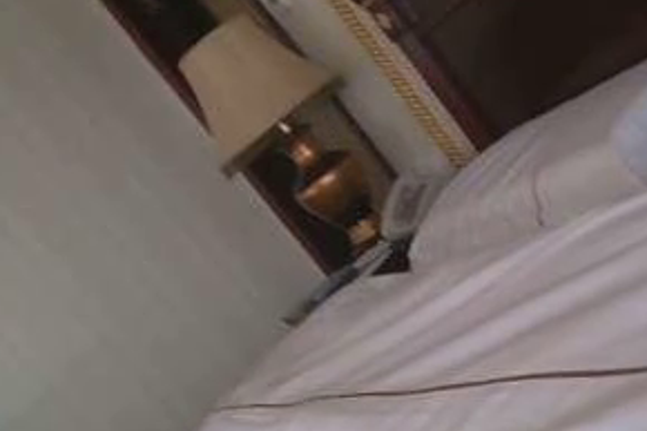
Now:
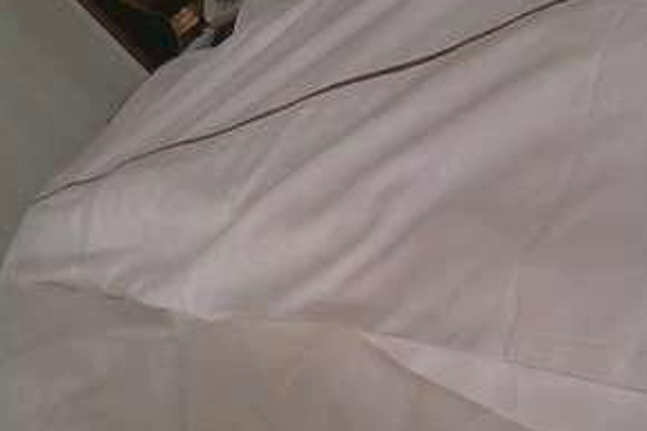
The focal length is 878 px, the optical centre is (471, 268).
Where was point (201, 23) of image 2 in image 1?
[377, 236]
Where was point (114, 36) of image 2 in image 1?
[295, 236]
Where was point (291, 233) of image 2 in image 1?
out of view
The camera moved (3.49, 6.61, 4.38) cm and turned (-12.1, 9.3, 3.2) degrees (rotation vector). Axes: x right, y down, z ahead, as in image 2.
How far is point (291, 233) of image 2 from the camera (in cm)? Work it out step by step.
Match in image 1: out of view, so can't triangulate
Depth ~ 53.9 cm
